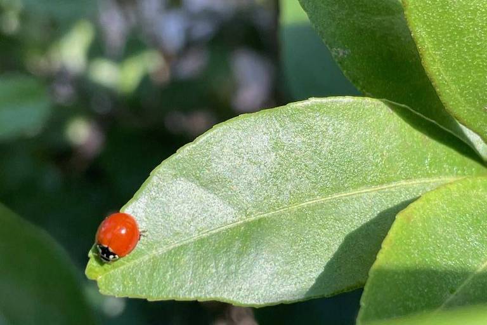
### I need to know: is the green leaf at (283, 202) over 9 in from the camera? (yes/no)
no

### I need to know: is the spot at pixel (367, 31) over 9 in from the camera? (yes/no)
no

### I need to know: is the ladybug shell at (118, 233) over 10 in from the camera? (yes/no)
no

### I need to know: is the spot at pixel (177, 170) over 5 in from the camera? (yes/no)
no

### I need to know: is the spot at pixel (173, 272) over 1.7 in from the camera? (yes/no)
yes

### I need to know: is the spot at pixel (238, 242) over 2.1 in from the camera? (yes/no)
yes

